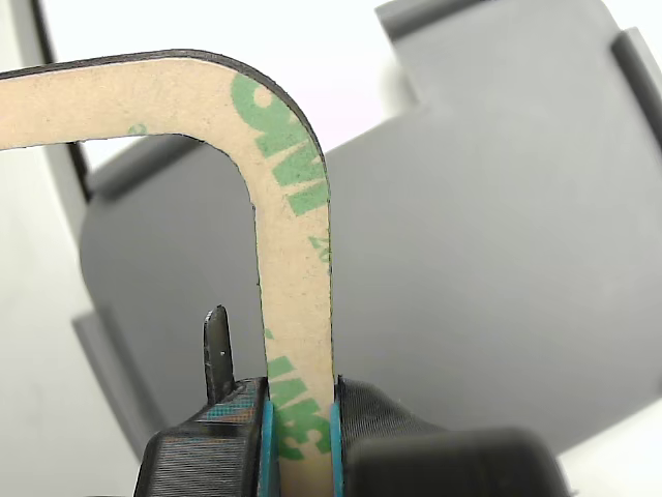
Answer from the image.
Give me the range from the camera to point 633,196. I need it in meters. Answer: Roughly 0.242 m
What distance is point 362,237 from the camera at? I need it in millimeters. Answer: Roughly 268 mm
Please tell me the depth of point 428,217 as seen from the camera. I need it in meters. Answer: Roughly 0.262 m
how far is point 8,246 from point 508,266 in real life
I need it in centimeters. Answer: Roughly 24.6 cm
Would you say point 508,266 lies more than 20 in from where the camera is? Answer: No
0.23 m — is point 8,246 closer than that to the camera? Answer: No
